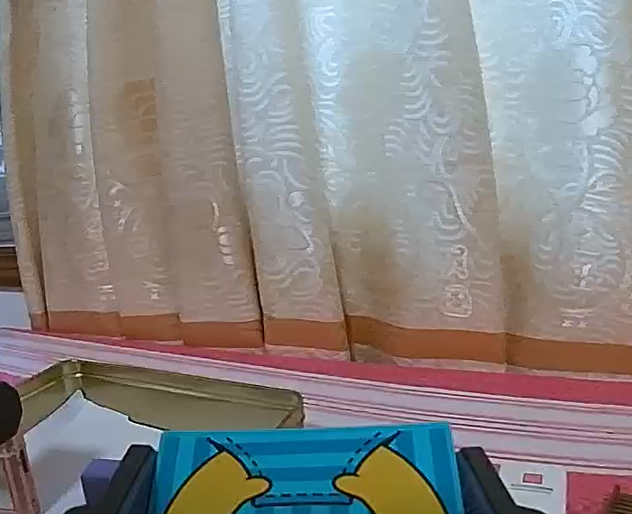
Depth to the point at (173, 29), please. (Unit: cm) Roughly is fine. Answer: 52 cm
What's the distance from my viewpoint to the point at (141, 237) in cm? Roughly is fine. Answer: 59 cm
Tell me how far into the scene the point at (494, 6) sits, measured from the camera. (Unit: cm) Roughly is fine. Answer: 45 cm
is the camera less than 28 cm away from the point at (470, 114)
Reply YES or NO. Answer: NO
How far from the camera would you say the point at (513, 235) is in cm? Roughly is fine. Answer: 49 cm
